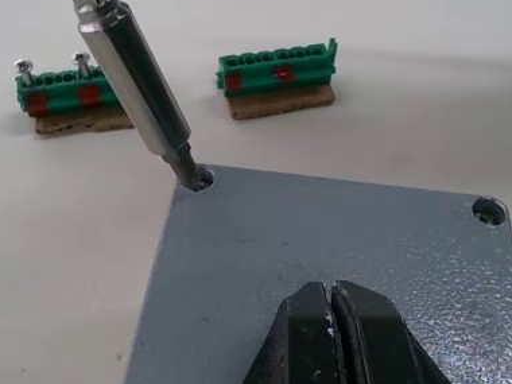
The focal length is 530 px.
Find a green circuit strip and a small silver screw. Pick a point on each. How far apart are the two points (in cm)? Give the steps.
Green circuit strip: pixel (245, 73), depth: about 19.7 cm
Small silver screw: pixel (24, 66), depth: about 18.1 cm
Gap in the image plane: about 7.6 cm
Depth gap = 19.7 - 18.1 = 1.6 cm
Distance = sqrt(gap in the image plane^2 + depth gap^2) = sqrt(7.6^2 + 1.6^2) = 7.8 cm
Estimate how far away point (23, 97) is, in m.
0.19
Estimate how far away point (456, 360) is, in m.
0.10
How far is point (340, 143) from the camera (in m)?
0.20
